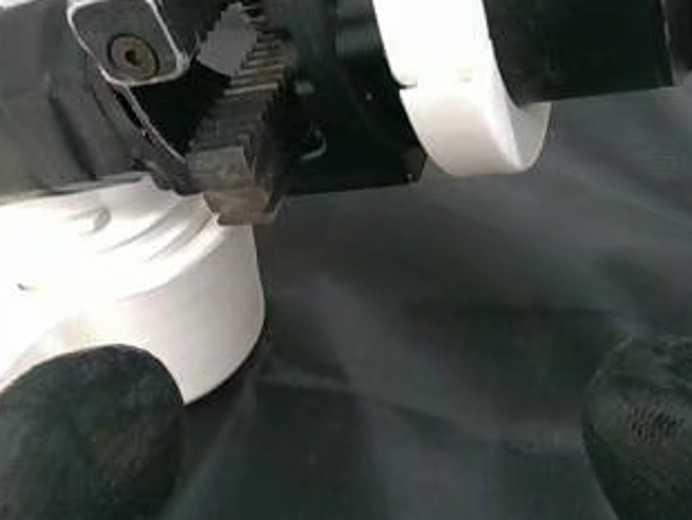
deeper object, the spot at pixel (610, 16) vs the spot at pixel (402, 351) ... The spot at pixel (402, 351).
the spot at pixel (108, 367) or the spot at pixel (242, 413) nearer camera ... The spot at pixel (108, 367).
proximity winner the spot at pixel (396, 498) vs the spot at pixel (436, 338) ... The spot at pixel (396, 498).
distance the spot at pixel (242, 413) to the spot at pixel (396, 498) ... 4.0 centimetres.
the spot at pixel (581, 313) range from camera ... 20.3 centimetres.
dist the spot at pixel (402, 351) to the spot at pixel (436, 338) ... 0.8 centimetres.
